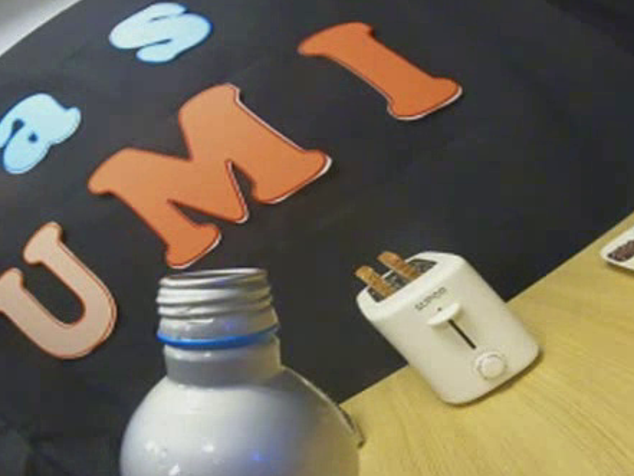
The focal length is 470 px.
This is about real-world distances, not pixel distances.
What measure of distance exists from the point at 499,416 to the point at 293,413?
351mm

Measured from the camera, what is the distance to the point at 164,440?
0.091m

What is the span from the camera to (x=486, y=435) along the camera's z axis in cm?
35.8

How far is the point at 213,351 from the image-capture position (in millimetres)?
97

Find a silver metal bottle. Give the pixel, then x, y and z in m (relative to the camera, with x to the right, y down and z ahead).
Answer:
(239, 470), at (-0.015, 0.056, 0.086)

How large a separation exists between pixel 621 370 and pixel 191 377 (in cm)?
36.5

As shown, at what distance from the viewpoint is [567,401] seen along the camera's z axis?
329 mm

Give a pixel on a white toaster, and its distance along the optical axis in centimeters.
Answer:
[450,324], 43.7 centimeters

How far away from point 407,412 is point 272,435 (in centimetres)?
45.8

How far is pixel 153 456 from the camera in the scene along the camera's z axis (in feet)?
0.294

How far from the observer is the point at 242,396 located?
0.098 metres

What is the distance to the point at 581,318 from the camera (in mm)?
445

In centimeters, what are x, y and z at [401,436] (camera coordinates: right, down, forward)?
(9.7, 23.3, 45.2)

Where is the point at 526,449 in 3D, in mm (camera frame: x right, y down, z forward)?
(172, 171, 305)

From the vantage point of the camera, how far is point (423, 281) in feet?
1.504
